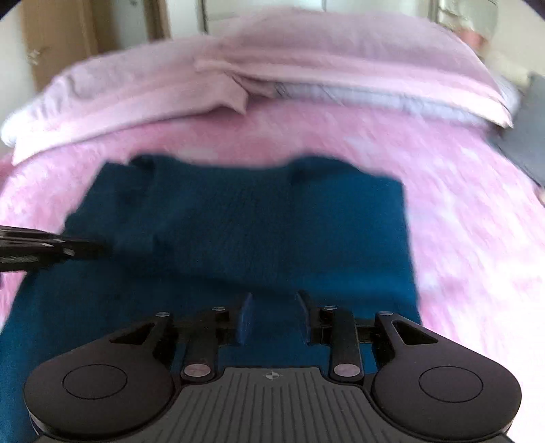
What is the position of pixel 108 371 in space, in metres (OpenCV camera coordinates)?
(-0.043, 0.035, 0.049)

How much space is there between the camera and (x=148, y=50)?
0.47 metres

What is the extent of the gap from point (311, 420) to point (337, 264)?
0.18 meters

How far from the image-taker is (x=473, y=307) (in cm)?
19.1

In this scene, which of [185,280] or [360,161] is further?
[360,161]

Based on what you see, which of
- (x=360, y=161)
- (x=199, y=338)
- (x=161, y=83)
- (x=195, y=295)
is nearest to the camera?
(x=199, y=338)

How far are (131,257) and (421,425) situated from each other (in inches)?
9.84

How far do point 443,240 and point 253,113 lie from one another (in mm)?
411

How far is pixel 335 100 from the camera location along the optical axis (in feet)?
1.70

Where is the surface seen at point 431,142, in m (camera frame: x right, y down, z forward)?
(0.309, -0.185, 0.405)

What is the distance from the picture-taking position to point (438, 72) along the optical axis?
1.286 feet

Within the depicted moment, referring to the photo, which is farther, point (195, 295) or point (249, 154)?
point (249, 154)

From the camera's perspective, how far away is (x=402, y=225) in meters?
0.25

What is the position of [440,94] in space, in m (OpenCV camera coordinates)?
(0.385, -0.328, 0.425)

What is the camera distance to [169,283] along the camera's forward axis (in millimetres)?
206

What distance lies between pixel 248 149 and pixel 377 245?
9.86 inches

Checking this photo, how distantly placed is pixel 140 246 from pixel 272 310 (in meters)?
0.14

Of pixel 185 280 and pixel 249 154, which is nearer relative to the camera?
pixel 185 280

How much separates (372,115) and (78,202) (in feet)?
1.91

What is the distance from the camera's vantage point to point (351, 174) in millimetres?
289

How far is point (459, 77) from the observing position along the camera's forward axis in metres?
0.38

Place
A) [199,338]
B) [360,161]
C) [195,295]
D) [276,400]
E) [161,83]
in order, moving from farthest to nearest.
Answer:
1. [161,83]
2. [360,161]
3. [195,295]
4. [199,338]
5. [276,400]

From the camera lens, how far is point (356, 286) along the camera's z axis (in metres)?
0.20
